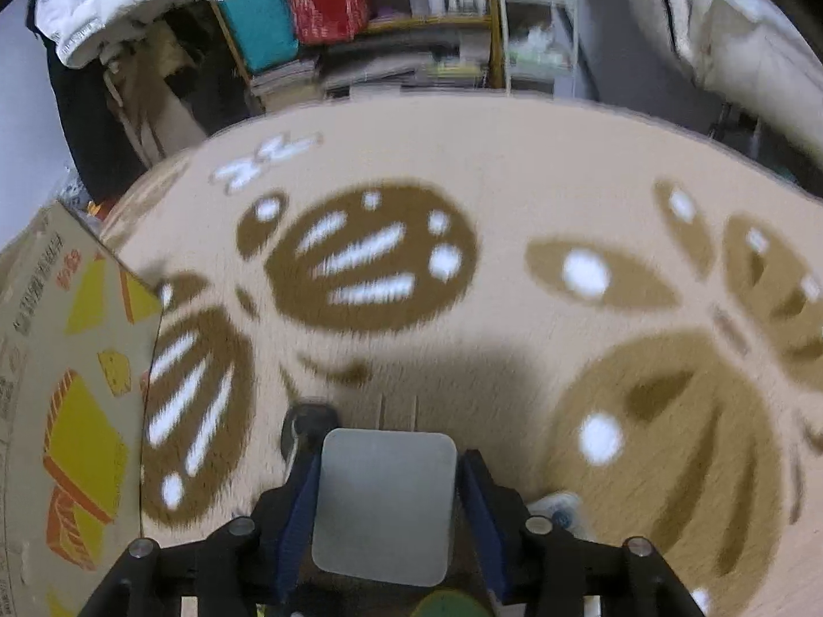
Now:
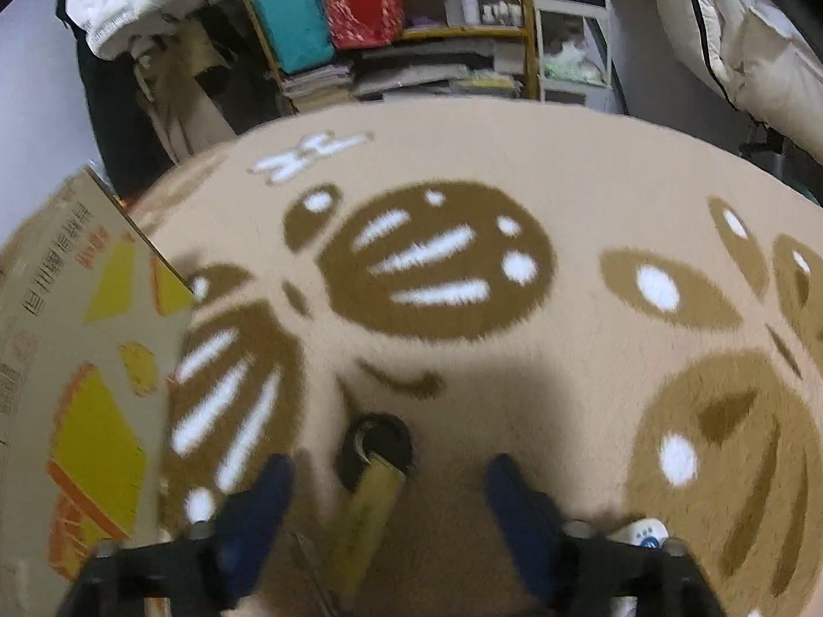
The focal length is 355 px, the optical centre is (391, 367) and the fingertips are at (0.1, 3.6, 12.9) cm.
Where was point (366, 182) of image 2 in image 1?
[312, 186]
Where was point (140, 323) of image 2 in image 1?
[114, 331]
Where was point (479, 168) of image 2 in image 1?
[416, 166]
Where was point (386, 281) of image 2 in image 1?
[324, 281]
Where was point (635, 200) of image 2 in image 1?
[572, 187]
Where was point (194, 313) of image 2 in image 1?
[161, 319]
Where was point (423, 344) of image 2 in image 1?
[354, 337]
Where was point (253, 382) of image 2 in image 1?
[212, 379]
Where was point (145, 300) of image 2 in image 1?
[117, 311]
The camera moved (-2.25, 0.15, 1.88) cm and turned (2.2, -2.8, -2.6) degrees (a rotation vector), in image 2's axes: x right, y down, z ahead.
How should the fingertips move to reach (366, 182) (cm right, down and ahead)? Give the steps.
In image 1: (312, 186)
Lens distortion: too large to triangulate
Depth by eye: about 20.6 cm
Right of the camera: about -1.6 cm
Down from the camera: about -12.0 cm
From the fingertips = (right, down, depth) - fingertips = (-1.6, -12.0, 20.6) - (0.1, 3.6, 12.9) = (-1.7, -15.6, 7.7) cm
Between the fingers? no
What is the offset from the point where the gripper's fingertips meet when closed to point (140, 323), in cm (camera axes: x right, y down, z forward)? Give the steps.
In image 1: (114, 331)
Lens distortion: too large to triangulate
Depth by eye: about 13.9 cm
Right of the camera: about -12.1 cm
Down from the camera: about -2.1 cm
From the fingertips = (right, down, depth) - fingertips = (-12.1, -2.1, 13.9) - (0.1, 3.6, 12.9) = (-12.2, -5.7, 1.0) cm
Between the fingers? no
